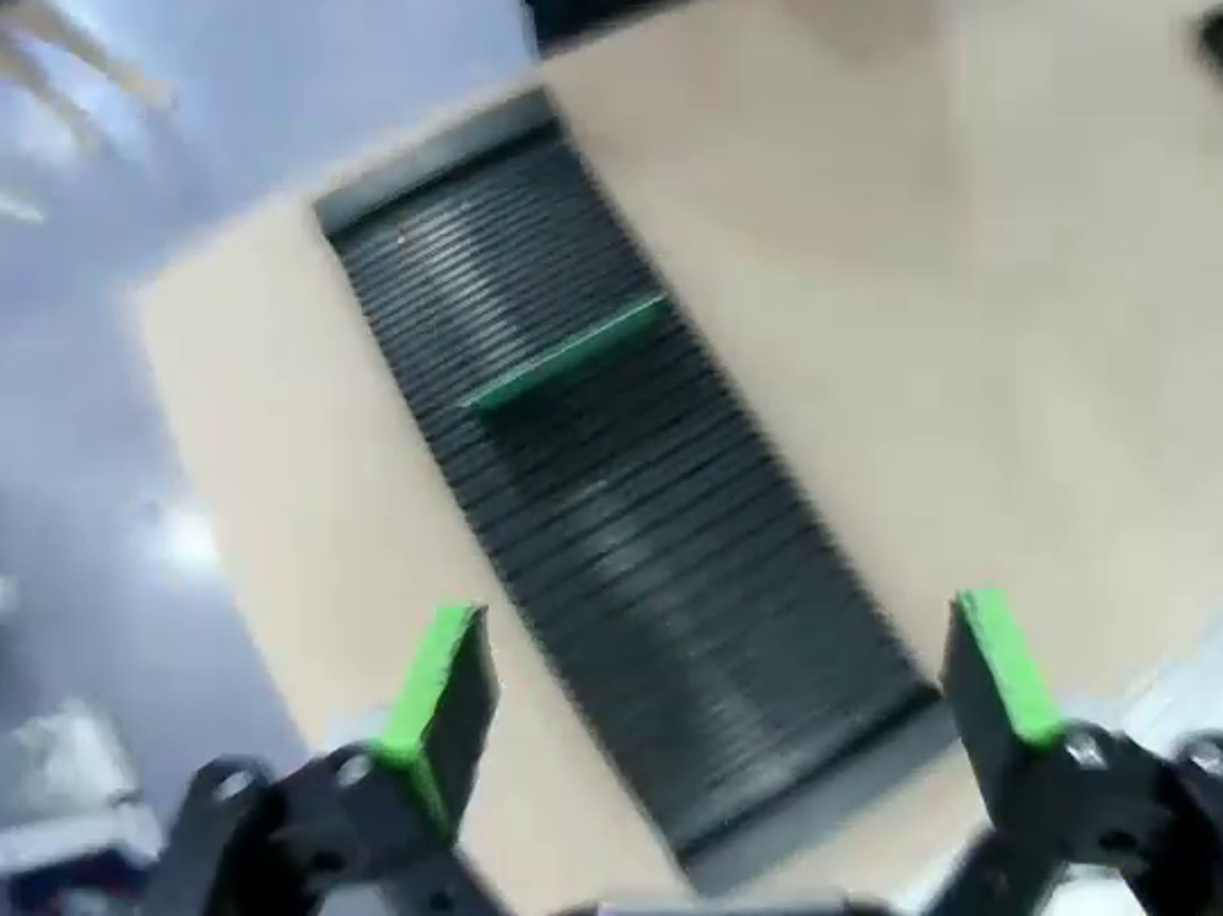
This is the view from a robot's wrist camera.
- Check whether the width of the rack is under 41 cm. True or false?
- true
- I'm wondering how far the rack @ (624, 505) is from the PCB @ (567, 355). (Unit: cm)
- 9.1 cm
